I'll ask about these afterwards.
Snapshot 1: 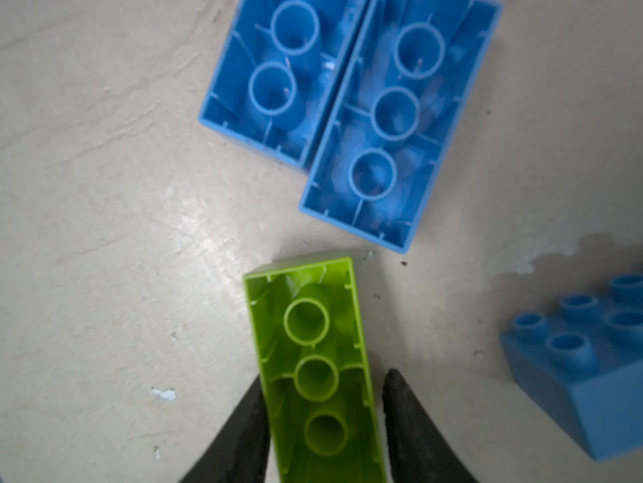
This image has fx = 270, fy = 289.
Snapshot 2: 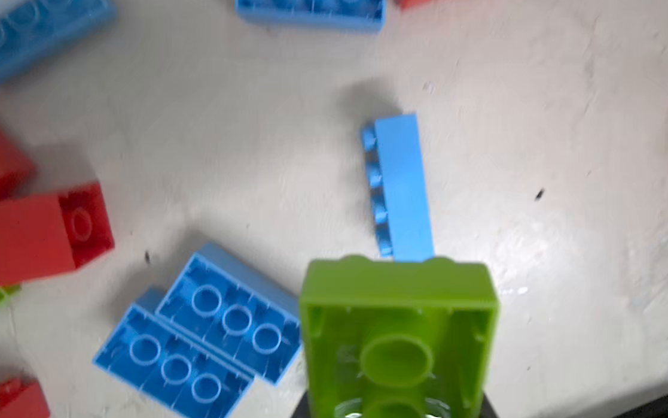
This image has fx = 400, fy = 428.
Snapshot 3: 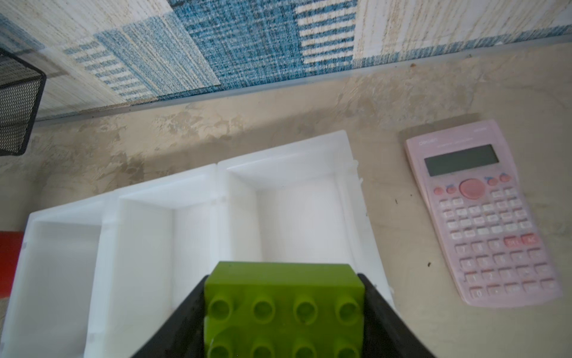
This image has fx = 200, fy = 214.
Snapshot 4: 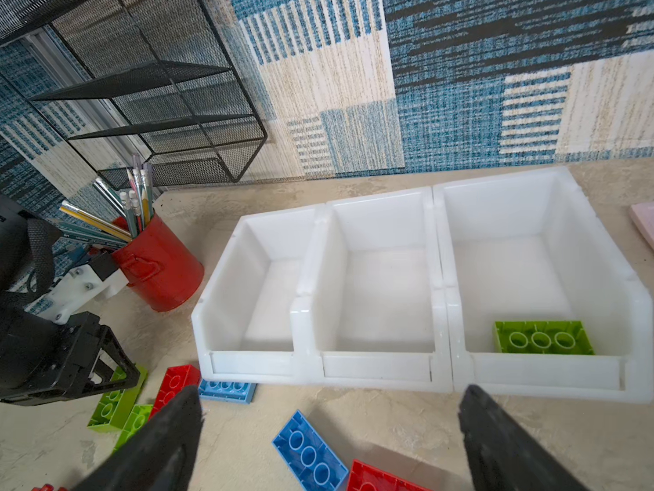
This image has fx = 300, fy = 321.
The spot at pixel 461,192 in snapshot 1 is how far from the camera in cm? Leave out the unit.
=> 9.2
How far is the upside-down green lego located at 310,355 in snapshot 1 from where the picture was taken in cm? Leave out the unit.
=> 7.9
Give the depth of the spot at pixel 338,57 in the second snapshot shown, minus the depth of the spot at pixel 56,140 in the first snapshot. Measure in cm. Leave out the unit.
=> 9.1
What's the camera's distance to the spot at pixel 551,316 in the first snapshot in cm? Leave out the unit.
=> 8.7
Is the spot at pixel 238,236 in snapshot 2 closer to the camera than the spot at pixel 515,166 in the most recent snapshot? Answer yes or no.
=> Yes.
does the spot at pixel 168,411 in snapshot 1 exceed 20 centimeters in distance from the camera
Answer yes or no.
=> No.
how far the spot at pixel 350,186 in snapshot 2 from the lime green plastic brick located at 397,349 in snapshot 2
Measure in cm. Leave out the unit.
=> 13.7
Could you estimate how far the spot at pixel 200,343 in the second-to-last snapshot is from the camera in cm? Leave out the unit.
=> 6.6
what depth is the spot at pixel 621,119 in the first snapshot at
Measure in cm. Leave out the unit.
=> 8.6
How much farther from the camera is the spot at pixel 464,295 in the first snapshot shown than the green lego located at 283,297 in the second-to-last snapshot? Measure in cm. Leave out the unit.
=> 3.0
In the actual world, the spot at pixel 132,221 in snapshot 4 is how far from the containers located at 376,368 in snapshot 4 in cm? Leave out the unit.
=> 31.9
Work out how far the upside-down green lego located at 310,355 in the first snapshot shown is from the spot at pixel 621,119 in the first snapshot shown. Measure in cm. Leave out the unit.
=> 12.3
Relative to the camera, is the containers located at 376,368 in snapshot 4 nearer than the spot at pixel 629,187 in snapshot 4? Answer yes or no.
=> Yes.
